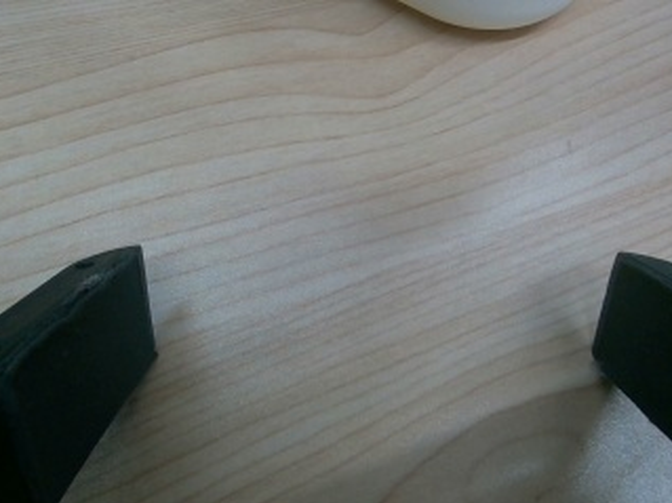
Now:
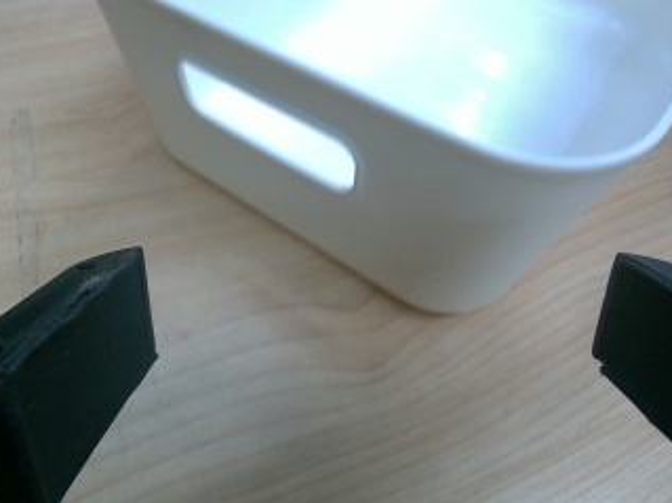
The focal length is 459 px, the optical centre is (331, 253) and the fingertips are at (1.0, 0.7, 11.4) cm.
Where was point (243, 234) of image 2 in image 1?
out of view
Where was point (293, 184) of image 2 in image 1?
out of view
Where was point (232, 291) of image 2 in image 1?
[196, 12]
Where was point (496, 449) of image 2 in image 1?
[553, 188]
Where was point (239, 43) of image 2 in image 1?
out of view
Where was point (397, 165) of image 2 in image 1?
out of view
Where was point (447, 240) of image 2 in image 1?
out of view
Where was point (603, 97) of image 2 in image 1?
out of view
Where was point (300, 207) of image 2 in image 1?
out of view
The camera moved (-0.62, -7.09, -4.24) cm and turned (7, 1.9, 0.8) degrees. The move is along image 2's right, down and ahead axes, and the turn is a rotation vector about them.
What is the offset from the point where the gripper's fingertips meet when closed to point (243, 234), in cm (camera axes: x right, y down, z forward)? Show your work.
Same point in image 1: out of view, so can't triangulate
Estimated depth ≈ 20.2 cm
Right of the camera = (x - centre x) × depth / focal length = (243 - 331) × 20.2 / 459 = -3.9 cm
Down from the camera = (y - centre y) × depth / focal length = (234 - 253) × 20.2 / 459 = -0.8 cm
From the fingertips = (right, down, depth) - fingertips = (-3.9, -0.8, 20.2) - (1.0, 0.7, 11.4) = (-4.9, -1.5, 8.8) cm
Is that point where the fingertips would close? no
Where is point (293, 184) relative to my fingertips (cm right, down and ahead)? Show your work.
Same point in image 1: out of view, so can't triangulate
Estimated depth ≈ 16.4 cm
Right of the camera = (x - centre x) × depth / focal length = (293 - 331) × 16.4 / 459 = -1.4 cm
Down from the camera = (y - centre y) × depth / focal length = (184 - 253) × 16.4 / 459 = -2.5 cm
From the fingertips = (right, down, depth) - fingertips = (-1.4, -2.5, 16.4) - (1.0, 0.7, 11.4) = (-2.4, -3.2, 5.0) cm
Is that point where the fingertips would close? no
